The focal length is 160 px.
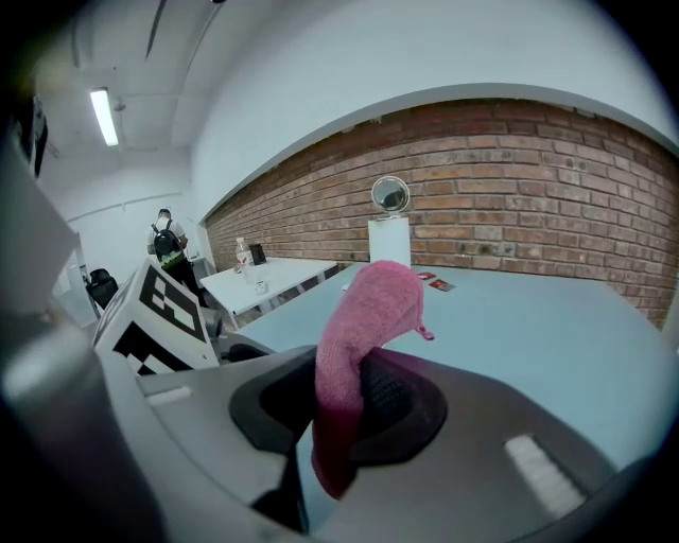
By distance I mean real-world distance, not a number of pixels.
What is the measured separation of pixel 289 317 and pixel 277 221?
95.9cm

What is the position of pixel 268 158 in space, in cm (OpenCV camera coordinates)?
(-45.3, -66.6, 82.1)

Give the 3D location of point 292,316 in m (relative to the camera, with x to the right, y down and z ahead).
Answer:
(-0.135, 0.133, 0.405)

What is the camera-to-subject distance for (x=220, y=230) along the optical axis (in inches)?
82.36

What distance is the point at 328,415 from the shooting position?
0.074 meters

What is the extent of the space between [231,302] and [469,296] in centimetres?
79.0

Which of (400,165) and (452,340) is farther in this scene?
(400,165)

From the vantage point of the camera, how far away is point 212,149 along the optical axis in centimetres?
133.2

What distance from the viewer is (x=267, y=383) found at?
0.051 meters

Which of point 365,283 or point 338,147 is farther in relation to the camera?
point 338,147

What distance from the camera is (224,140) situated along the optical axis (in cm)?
112.0

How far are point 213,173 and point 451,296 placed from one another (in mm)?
2424

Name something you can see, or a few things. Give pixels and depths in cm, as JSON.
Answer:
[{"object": "cloth", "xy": [370, 309], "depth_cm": 8.9}]

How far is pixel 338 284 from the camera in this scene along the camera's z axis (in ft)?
1.894

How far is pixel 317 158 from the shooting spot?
0.787 m

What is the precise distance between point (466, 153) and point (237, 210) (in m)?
1.978

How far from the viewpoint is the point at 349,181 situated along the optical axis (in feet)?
2.407

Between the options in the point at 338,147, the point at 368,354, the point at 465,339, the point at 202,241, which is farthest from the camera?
the point at 202,241
